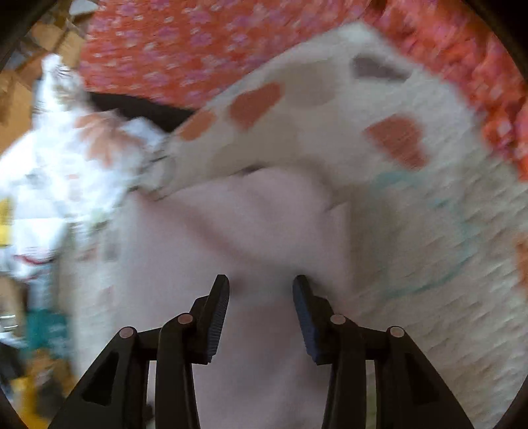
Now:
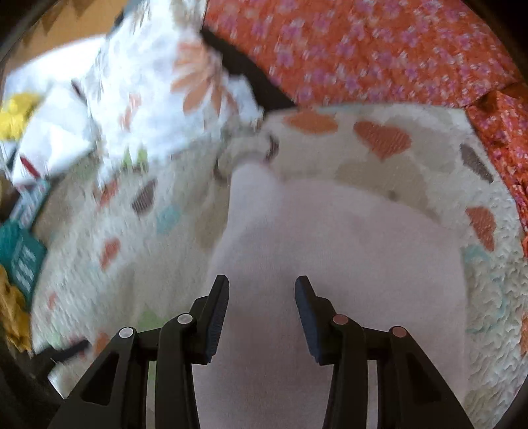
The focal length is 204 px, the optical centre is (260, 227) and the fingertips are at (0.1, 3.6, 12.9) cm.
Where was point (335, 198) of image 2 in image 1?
[192, 199]
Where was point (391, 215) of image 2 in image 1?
[243, 192]
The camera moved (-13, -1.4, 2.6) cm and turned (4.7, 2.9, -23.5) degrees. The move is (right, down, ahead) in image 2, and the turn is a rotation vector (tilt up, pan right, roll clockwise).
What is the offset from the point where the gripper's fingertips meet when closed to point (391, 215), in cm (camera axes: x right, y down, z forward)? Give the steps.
In image 1: (243, 192)
Lens distortion: too large to triangulate
Depth by eye ≈ 15.0 cm
Right of the camera ≈ 11.3 cm
Down from the camera ≈ -1.0 cm
Offset = (right, down, depth) − fingertips = (11.3, -1.0, 15.0) − (0.1, 3.6, 12.9) = (11.2, -4.6, 2.1) cm
Is that point where the fingertips would close? no
